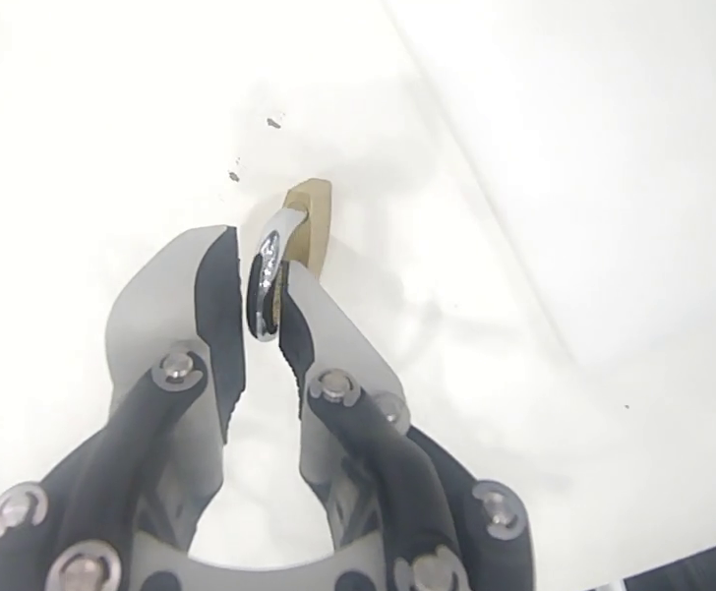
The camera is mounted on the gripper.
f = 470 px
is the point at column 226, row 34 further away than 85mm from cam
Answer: yep
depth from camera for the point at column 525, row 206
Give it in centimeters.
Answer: 17.3cm
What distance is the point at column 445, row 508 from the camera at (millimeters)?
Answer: 79mm
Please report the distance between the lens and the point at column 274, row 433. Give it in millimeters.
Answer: 202mm
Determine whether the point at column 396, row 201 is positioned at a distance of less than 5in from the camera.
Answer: nope
